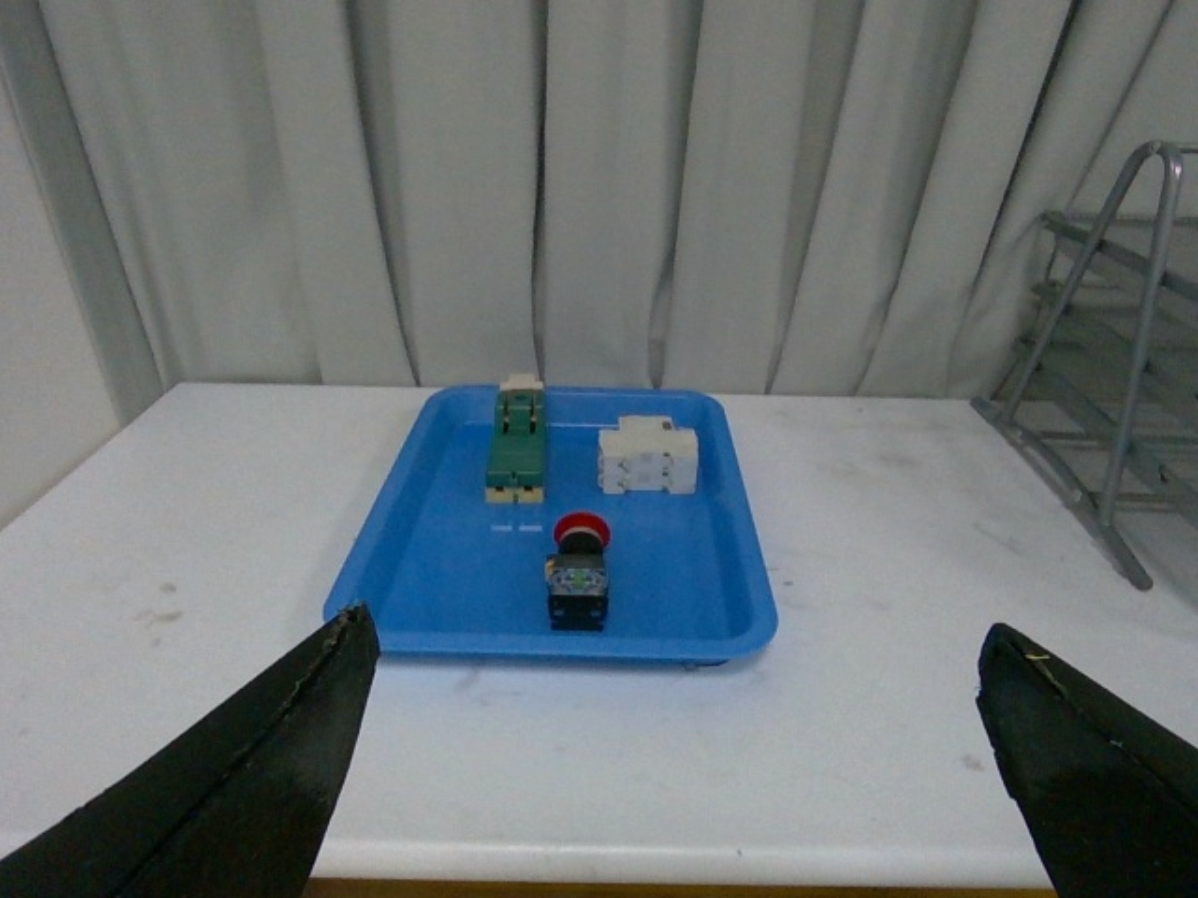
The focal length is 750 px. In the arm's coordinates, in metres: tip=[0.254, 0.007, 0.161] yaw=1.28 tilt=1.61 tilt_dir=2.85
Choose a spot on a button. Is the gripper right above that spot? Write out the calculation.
Button: pixel (575, 573)
Spot straight below the gripper: below the image
Gap right in the image ≈ -0.019 m
Gap up in the image ≈ 0.294 m
Image right, in the arm's axes = (cos(yaw), sin(yaw)) = (cos(1.28), sin(1.28)) = (0.287, 0.958)
Image up, in the arm's axes = (-sin(yaw), cos(yaw)) = (-0.958, 0.287)
Move = gap right × image right + gap up × image up = -0.019 × (0.287, 0.958) + 0.294 × (-0.958, 0.287) = (-0.287, 0.066) m
New position = tip + move = (0.254, 0.007) + (-0.287, 0.066) = (-0.033, 0.073) m
Distance to move = √((-0.287)² + 0.066²) = 0.294 m
Lined up (within 0.02 m)? 0.294 ≥ 0.02, so no
